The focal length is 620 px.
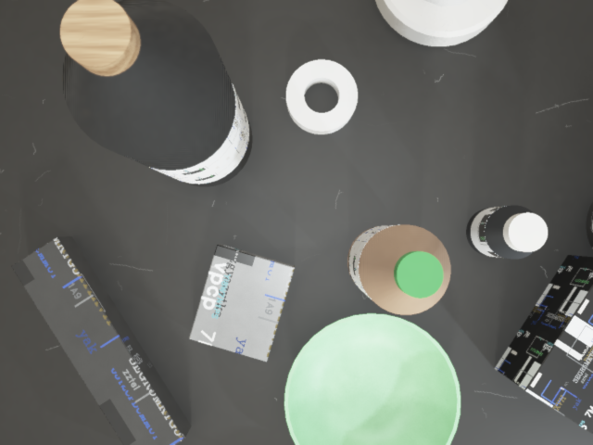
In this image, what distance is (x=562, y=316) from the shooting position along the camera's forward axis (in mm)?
508

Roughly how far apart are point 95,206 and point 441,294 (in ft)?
1.060

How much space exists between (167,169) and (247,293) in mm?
173

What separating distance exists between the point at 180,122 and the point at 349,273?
280mm

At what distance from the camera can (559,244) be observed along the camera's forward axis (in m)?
0.572

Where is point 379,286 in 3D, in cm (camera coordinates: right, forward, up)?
(5.8, 43.5, -4.5)

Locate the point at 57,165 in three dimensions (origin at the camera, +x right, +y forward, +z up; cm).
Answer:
(-22.1, 57.3, 5.3)

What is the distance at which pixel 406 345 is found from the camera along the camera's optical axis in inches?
21.99

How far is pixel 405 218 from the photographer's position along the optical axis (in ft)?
1.878

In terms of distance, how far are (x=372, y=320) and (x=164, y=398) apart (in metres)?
0.195

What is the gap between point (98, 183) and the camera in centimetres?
57.3

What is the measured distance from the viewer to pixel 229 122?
40.1cm

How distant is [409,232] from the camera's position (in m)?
0.442

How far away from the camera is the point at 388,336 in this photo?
55.9 cm

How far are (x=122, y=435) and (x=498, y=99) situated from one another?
449mm

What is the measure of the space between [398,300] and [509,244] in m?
0.116

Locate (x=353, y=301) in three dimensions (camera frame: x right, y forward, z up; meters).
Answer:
(0.052, 0.571, -0.073)

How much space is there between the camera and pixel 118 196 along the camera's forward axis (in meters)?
0.573
